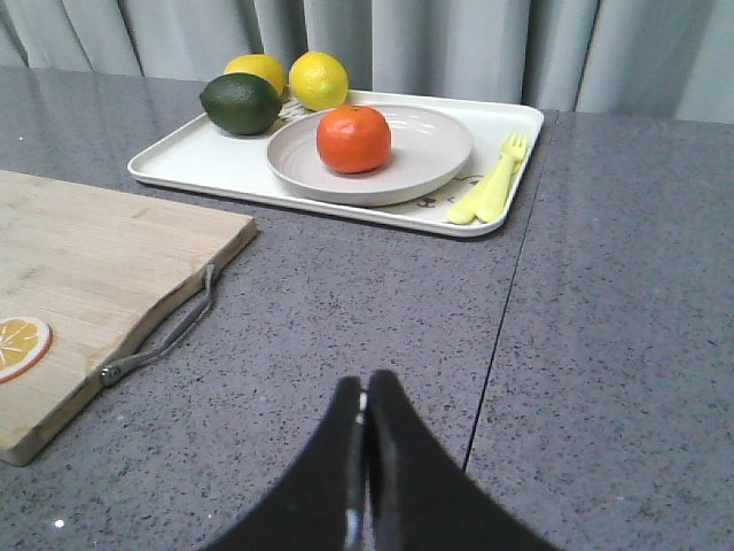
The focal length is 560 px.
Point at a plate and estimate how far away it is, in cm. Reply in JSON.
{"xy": [431, 144], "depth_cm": 58.1}
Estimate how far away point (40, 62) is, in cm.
93.1
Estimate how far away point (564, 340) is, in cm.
34.6
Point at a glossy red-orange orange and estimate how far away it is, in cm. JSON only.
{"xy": [352, 132], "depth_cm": 50.8}
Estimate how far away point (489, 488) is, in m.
0.271
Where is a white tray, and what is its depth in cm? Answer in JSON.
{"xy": [200, 157], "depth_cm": 60.8}
